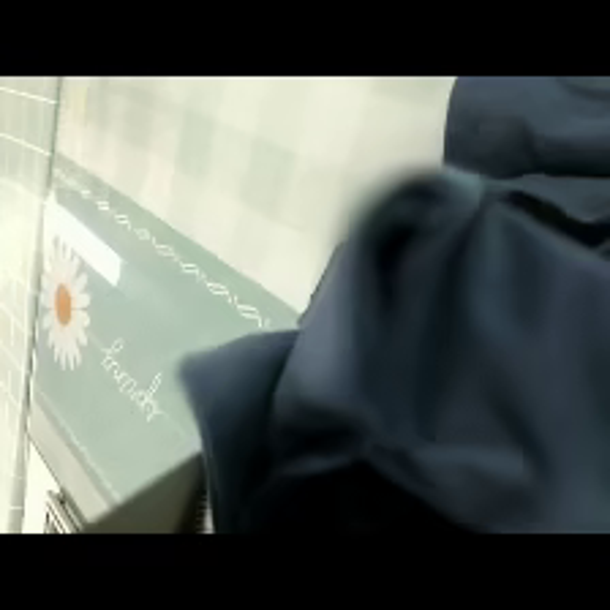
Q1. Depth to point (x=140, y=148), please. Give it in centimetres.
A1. Roughly 46.3 cm.

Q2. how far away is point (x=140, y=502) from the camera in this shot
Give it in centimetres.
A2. That's 14.6 cm.

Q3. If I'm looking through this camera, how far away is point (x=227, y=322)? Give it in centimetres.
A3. 39.7 cm.

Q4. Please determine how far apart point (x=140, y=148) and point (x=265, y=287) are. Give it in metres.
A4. About 0.176 m apart.

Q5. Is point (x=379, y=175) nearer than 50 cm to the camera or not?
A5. yes

